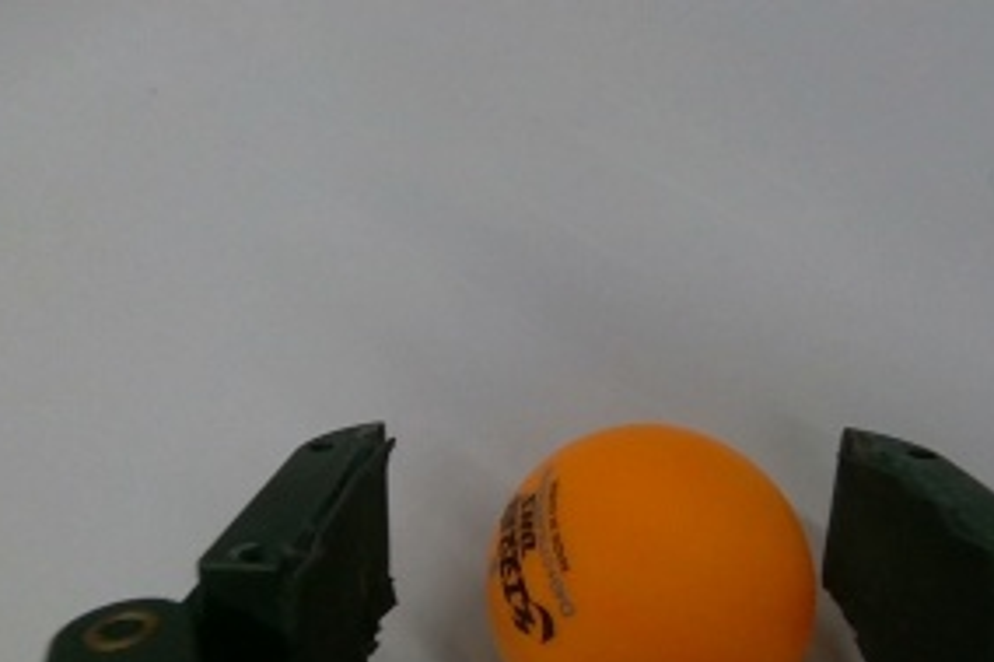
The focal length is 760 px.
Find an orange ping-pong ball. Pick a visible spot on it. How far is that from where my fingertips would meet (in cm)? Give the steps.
Where the fingertips would meet: pixel (594, 464), depth ≈ 11.2 cm
Orange ping-pong ball: pixel (652, 590), depth ≈ 7.9 cm
Ahead = object depth - fingertip depth = 7.9 - 11.2 = -3.3 cm
Right of the fingertips ≈ 0.3 cm
Down from the fingertips ≈ 1.1 cm
Distance = √(ahead² + right² + down²) = √((-3.3)² + 0.3² + 1.1²) = 3.5 cm
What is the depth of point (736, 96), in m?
0.16
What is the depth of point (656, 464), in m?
0.09
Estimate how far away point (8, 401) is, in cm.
13.8
